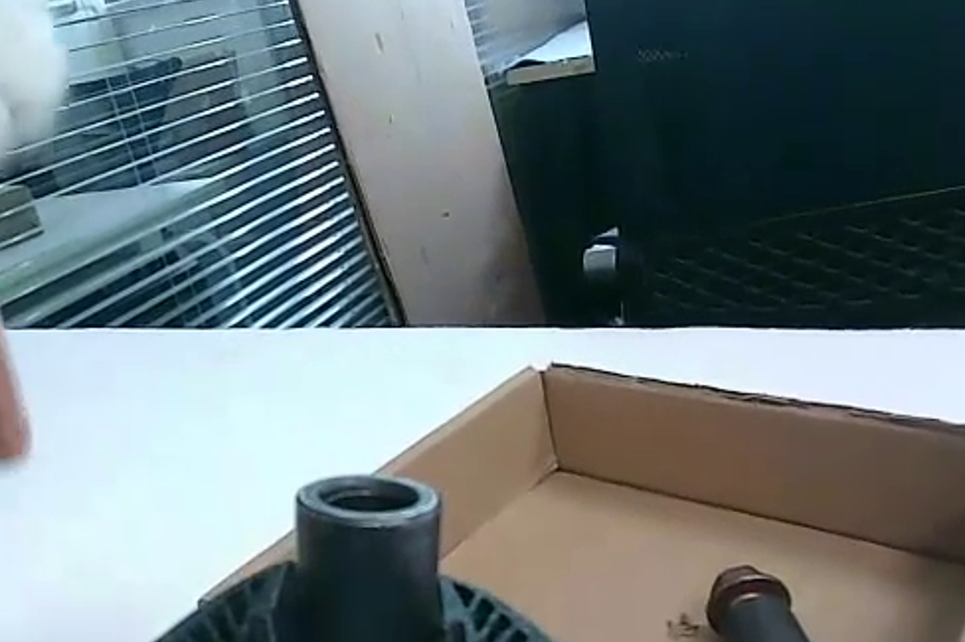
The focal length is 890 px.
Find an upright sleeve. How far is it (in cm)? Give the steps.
Pixel: (366, 544)
Edge pixels: (283, 625), (443, 625)
Apparent size = 443 - 283 = 160 px
True size ≈ 2.1 cm
Distance = focal length · true size / apparent size = 890 · 2.1 / 160 = 11.7 cm
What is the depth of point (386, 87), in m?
1.106
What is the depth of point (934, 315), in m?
0.678
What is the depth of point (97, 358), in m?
0.541
